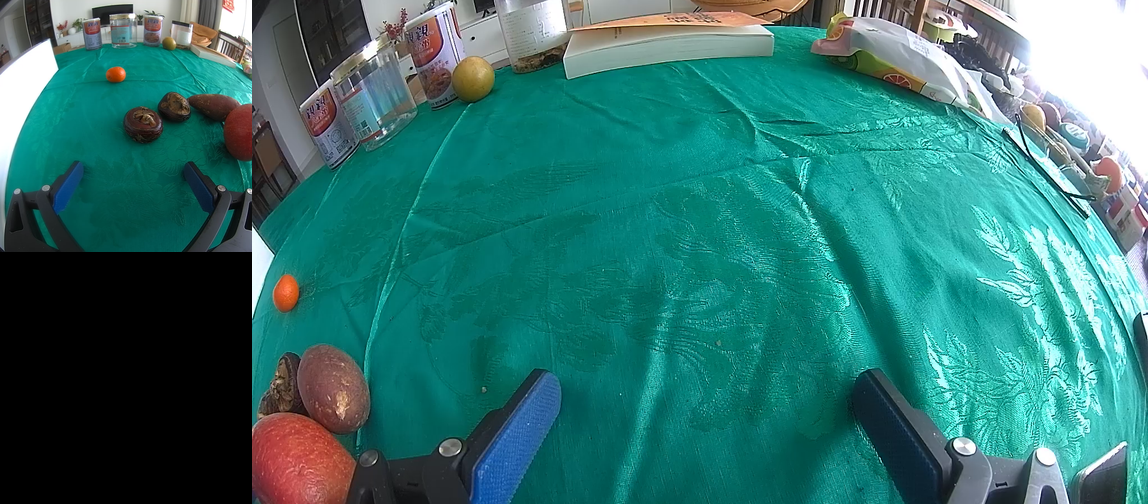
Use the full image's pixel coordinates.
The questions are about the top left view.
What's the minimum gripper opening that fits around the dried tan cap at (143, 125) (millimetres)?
42 mm or so.
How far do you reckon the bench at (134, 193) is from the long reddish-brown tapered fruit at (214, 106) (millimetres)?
141 mm or so.
